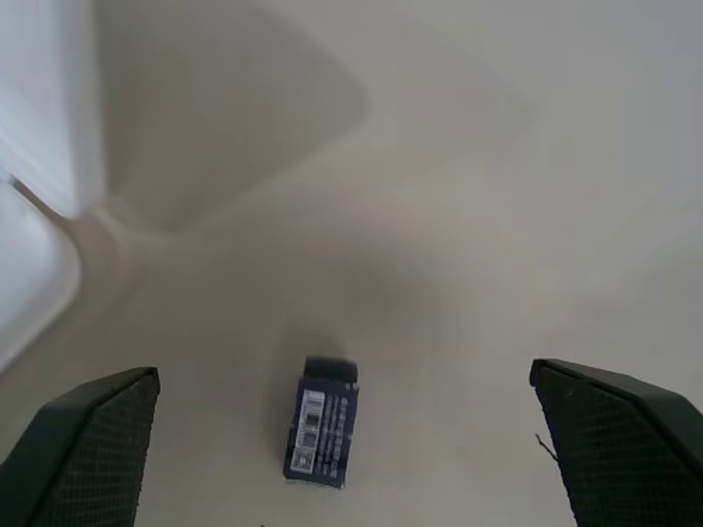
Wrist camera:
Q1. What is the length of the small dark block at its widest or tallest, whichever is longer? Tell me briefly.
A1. 3.3 cm.

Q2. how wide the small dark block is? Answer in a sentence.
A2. I'd estimate 1.5 cm.

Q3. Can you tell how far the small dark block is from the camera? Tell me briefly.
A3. 14.2 cm, roughly.

